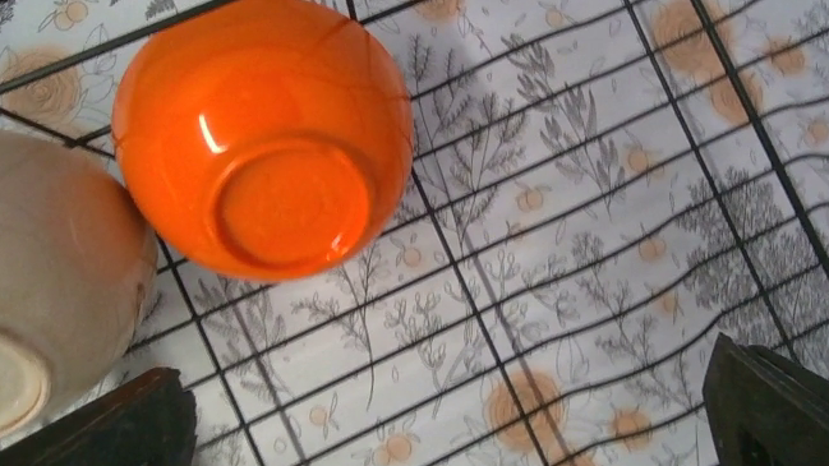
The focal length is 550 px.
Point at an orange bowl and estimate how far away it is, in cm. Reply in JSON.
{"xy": [263, 119], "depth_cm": 17.6}
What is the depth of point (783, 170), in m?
0.297
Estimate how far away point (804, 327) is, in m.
0.290
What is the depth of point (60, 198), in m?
0.186
